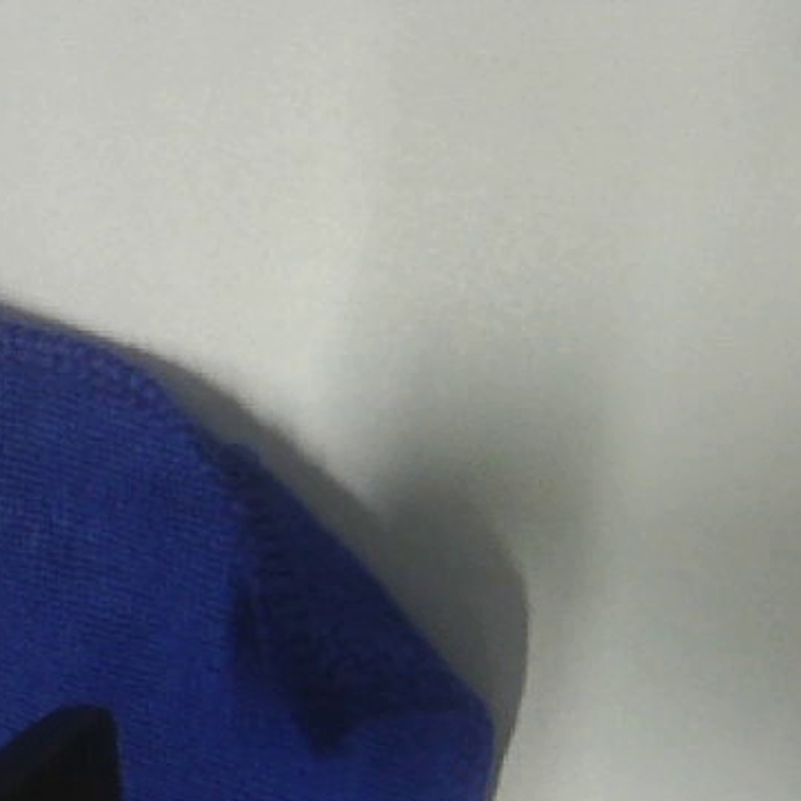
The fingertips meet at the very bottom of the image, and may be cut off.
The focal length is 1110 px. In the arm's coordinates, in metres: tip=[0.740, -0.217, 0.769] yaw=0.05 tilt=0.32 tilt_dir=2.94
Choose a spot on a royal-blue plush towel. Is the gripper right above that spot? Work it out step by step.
Royal-blue plush towel: pixel (14, 542)
Spot straight below the gripper: (531, 707)
Offset right in the picture ≈ -0.070 m
Offset up in the picture ≈ 0.015 m
Picture right, in the arm's axes = (cos(yaw), sin(yaw)) = (cos(0.05), sin(0.05)) = (0.999, 0.050)
Picture up, in the arm's axes = (-sin(yaw), cos(yaw)) = (-0.050, 0.999)
Move = offset right × picture right + offset up × picture up = -0.070 × (0.999, 0.050) + 0.015 × (-0.050, 0.999) = (-0.071, 0.011) m
New position = tip + move = (0.740, -0.217) + (-0.071, 0.011) = (0.669, -0.206) m
Length of the move = √((-0.071)² + 0.011²) = 0.072 m
Lined up (within 0.02 m)? 0.072 ≥ 0.02, so no
